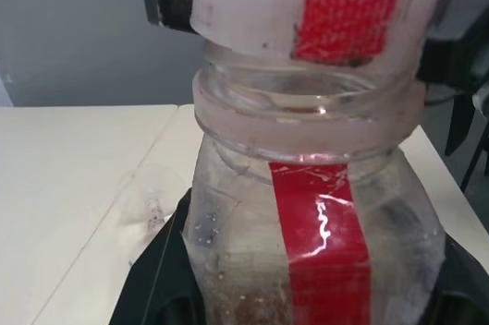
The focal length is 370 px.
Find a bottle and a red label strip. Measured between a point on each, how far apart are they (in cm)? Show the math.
Bottle: pixel (299, 310), depth ≈ 5.8 cm
Red label strip: pixel (328, 285), depth ≈ 5.7 cm
Gap in the image plane ≈ 0.6 cm
Depth gap = 5.8 − 5.7 = 0.1 cm
Straight-line distance = √(gap in the image plane² + depth gap²) = √(0.6² + 0.1²) = 0.6 cm
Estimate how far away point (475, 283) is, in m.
0.061
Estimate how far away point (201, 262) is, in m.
0.061
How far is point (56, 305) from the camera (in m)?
0.296
